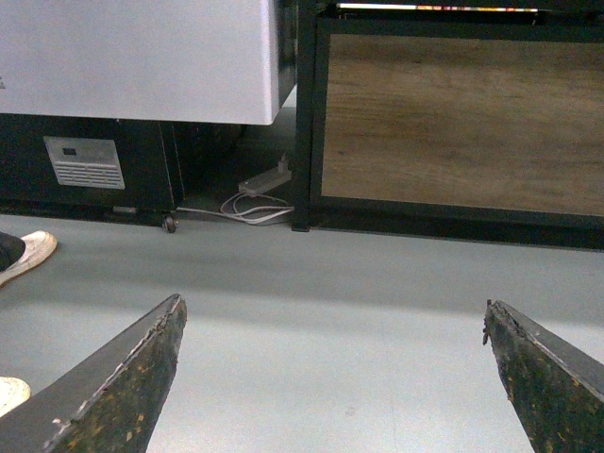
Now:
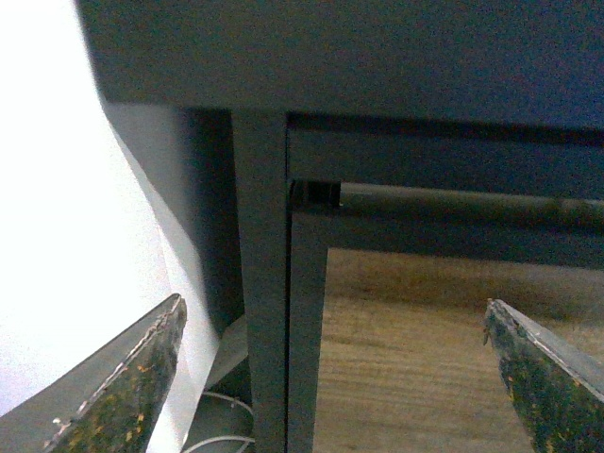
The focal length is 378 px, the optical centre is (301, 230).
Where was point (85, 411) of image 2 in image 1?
on the gripper
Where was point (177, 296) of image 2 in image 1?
on the gripper
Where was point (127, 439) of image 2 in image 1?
on the gripper
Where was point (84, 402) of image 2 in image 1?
on the gripper
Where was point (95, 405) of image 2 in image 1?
on the gripper
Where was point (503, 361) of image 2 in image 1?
on the gripper
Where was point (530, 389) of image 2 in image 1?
on the gripper
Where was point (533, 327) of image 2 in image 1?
on the gripper
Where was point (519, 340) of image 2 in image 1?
on the gripper
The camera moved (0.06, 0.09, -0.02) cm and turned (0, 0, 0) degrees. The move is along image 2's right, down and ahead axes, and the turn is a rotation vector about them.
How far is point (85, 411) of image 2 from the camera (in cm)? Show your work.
Match in image 1: it moves with the camera, so can't triangulate
Estimated depth ≈ 6.2 cm
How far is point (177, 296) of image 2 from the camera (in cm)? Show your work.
Match in image 1: it moves with the camera, so can't triangulate
Estimated depth ≈ 9.7 cm
